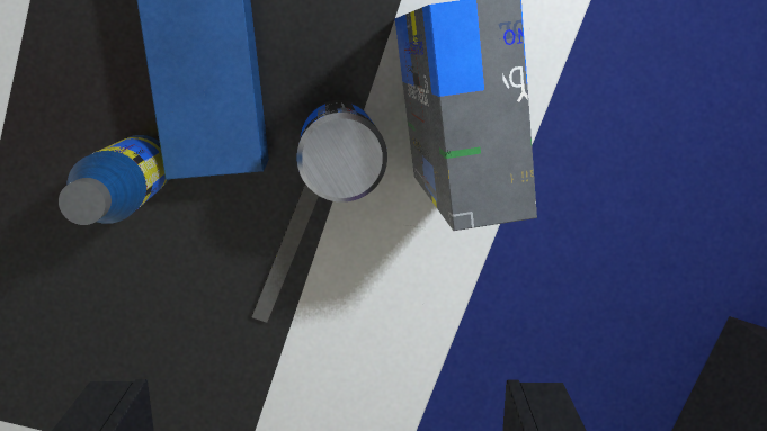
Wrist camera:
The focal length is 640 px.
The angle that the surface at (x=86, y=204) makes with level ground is 0 degrees.
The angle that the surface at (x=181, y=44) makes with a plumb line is 90 degrees.
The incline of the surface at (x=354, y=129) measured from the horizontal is 0 degrees.
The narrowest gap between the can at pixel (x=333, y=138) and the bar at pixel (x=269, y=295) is 18 millimeters.
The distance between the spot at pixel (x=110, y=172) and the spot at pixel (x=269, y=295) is 203 millimeters.
